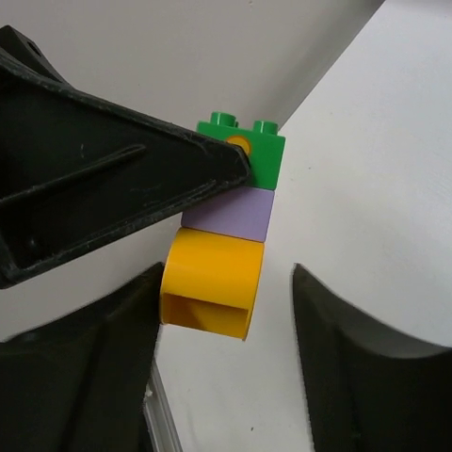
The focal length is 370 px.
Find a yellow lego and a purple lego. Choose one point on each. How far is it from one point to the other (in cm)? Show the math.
Yellow lego: at (211, 277), depth ≈ 12.3 cm
Purple lego: at (238, 212), depth ≈ 13.2 cm
Difference in the image plane ≈ 2.4 cm
Depth difference = 13.2 − 12.3 = 0.9 cm
Straight-line distance = √(difference in the image plane² + depth difference²) = √(2.4² + 0.9²) = 2.6 cm
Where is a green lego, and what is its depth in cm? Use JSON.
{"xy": [266, 151], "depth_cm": 12.9}
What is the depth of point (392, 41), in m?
0.49
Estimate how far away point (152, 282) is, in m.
0.13
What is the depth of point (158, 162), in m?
0.12
